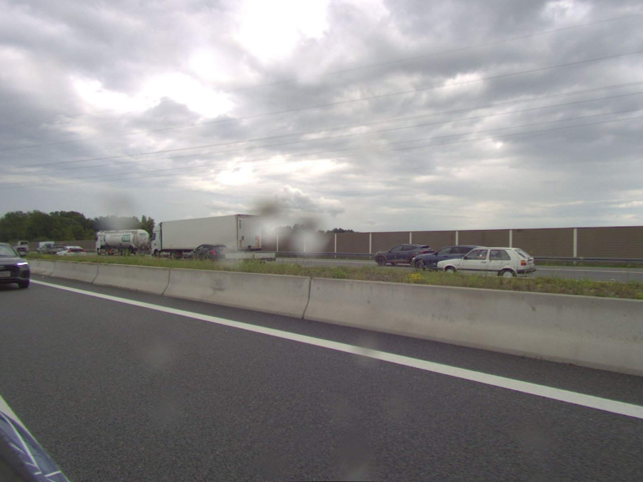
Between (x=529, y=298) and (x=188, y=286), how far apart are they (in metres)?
8.89

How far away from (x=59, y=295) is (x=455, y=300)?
12.7 m

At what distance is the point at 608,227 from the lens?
29.7 m

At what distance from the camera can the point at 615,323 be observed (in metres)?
4.53

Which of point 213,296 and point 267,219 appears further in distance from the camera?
point 267,219

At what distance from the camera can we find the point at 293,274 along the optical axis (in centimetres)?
985

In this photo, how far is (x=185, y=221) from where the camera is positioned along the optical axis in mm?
39149

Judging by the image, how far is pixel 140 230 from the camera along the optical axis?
59045 millimetres

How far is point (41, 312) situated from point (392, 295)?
26.9 feet

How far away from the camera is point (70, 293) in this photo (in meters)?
13.5

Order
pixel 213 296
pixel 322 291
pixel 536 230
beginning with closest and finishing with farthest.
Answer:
pixel 322 291 < pixel 213 296 < pixel 536 230

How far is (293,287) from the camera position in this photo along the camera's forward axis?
8366 millimetres

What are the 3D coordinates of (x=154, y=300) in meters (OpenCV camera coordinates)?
(-4.74, 1.65, 11.67)

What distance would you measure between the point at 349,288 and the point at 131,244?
58478mm

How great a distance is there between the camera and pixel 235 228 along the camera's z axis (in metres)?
33.4

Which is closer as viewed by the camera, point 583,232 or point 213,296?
point 213,296

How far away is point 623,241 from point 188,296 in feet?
104

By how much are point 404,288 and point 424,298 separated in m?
0.41

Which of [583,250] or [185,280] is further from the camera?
[583,250]

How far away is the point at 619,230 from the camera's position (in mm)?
29183

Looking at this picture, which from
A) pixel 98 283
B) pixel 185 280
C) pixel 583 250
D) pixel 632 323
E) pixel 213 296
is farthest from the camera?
pixel 583 250

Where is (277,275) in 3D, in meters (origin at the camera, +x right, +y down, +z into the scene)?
(-1.06, 0.80, 9.66)

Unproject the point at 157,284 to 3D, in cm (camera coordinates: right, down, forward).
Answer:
(-504, 131, 1259)
